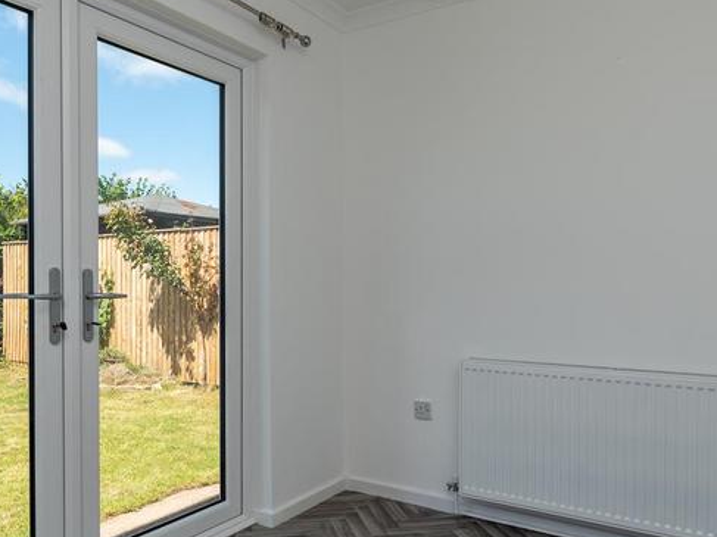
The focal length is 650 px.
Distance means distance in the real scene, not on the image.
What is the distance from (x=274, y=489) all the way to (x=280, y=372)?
568mm

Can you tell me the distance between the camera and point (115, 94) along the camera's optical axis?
2.53 metres

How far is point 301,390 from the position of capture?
337cm

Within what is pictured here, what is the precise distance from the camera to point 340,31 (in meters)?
3.70

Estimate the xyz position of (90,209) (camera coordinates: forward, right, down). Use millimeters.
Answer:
(2368, -1009, -220)

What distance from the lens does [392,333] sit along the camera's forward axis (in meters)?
3.57

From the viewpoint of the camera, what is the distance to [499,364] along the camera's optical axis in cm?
315

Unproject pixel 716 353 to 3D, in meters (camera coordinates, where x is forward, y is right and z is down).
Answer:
(2.76, 1.47, 0.36)

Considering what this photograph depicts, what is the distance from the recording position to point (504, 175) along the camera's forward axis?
128 inches

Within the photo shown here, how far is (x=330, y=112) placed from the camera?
3.64 metres

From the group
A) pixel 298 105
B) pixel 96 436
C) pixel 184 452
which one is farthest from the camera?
pixel 298 105

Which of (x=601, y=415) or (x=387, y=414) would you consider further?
(x=387, y=414)

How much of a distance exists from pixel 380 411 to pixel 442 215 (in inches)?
44.6

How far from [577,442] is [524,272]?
81 centimetres

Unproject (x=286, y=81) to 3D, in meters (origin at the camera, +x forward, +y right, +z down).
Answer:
(3.30, -0.38, -0.95)

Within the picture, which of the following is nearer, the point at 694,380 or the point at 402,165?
the point at 694,380

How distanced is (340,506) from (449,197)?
173cm

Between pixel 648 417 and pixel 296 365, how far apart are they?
1.65m

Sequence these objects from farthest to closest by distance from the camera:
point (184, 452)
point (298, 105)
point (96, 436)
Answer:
point (298, 105) → point (184, 452) → point (96, 436)

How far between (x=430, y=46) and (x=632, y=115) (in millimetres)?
1092

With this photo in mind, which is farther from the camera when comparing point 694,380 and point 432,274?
point 432,274

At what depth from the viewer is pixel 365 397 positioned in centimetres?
365

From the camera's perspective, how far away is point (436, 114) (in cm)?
343
